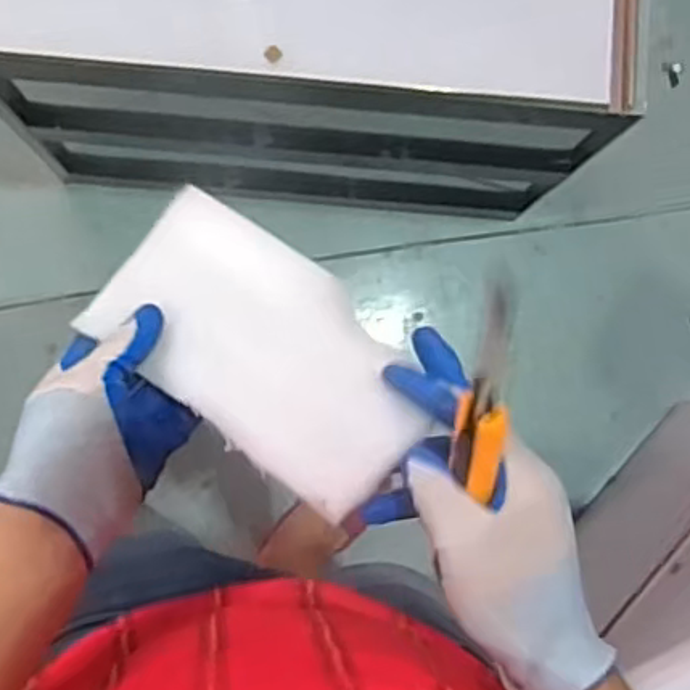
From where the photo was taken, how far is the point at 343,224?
1.504 m

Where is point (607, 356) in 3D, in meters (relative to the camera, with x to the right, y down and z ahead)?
(0.434, 0.017, 1.543)

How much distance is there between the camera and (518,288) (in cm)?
153.9

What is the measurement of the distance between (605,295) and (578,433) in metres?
0.239

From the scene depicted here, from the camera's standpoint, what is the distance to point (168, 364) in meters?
0.575

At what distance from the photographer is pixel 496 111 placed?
1019 millimetres

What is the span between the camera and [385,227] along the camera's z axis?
1.490 meters

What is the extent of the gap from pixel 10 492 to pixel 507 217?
1.142 metres

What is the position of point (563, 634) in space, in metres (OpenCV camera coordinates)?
(0.107, 0.141, 0.460)

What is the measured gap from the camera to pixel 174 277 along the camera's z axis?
593 mm

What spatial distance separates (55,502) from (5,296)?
110.4cm

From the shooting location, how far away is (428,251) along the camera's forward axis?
1.499 metres

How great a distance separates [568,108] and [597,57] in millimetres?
60

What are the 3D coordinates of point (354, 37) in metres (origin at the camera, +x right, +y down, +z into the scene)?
(0.010, -0.323, 0.962)

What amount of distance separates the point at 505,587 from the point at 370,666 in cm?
7.8

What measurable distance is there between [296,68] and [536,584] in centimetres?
65.6

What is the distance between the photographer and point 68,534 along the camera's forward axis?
0.491 metres

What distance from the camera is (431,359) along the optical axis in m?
0.535
